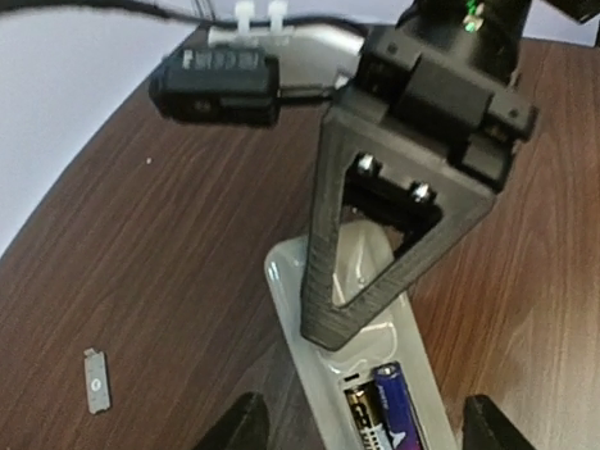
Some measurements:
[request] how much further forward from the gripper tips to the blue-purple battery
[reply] Something like 4.1 centimeters.
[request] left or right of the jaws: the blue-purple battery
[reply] For the blue-purple battery, it's right.
